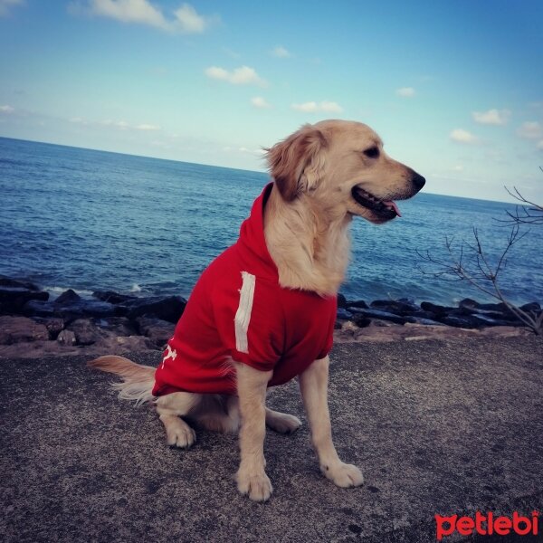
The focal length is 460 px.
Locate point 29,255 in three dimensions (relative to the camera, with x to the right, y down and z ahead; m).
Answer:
(-7.04, -0.46, 13.38)

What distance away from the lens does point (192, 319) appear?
2504 millimetres

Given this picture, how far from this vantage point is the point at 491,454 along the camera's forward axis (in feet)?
8.91

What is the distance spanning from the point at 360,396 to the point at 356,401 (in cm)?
8

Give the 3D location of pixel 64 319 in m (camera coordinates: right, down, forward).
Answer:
(-3.50, 0.80, 7.77)

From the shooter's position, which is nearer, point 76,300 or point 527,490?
point 527,490

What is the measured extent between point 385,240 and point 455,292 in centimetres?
1245

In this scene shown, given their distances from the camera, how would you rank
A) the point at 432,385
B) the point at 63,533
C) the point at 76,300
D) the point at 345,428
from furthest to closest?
the point at 76,300, the point at 432,385, the point at 345,428, the point at 63,533

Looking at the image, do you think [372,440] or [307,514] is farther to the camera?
[372,440]

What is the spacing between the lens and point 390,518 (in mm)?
2076

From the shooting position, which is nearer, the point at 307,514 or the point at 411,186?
the point at 307,514

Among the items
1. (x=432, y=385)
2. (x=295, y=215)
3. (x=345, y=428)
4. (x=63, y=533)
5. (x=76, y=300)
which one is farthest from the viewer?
(x=76, y=300)

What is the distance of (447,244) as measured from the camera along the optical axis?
487 centimetres

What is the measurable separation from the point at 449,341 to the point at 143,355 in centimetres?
290

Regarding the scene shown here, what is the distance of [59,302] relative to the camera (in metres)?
9.16

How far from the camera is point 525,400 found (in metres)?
3.49

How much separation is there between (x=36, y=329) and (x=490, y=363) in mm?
4576

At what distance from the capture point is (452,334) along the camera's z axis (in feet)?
17.4

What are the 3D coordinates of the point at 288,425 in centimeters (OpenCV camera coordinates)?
(10, 92, 273)

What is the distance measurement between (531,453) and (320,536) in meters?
1.59

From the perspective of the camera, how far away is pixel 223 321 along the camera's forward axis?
2227mm

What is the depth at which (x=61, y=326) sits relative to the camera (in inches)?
219

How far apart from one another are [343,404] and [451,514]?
3.42 feet
